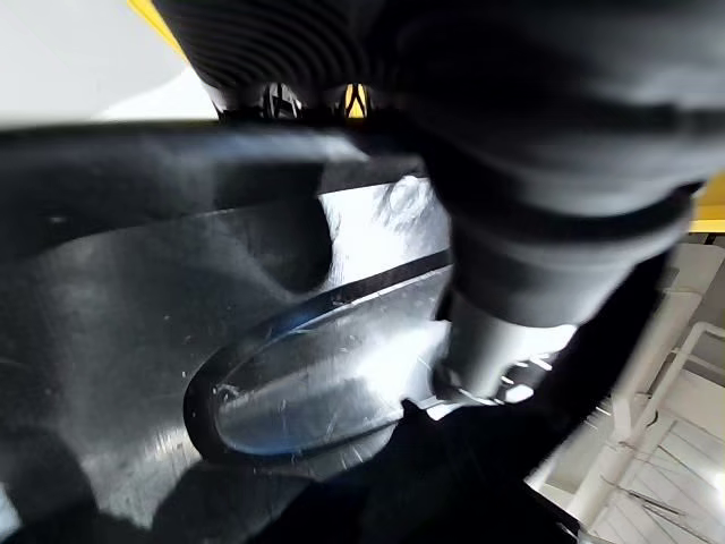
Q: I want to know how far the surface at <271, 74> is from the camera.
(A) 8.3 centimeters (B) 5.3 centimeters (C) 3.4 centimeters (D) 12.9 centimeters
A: (A) 8.3 centimeters
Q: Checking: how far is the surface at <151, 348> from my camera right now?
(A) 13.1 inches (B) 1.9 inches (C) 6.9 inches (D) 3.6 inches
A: (D) 3.6 inches
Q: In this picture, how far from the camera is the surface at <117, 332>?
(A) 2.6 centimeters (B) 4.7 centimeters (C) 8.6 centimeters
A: (C) 8.6 centimeters
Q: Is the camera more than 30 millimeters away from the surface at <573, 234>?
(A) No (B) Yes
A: (B) Yes
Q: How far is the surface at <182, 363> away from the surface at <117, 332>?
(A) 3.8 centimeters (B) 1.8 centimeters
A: (B) 1.8 centimeters
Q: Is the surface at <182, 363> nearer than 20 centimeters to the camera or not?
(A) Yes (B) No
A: (A) Yes
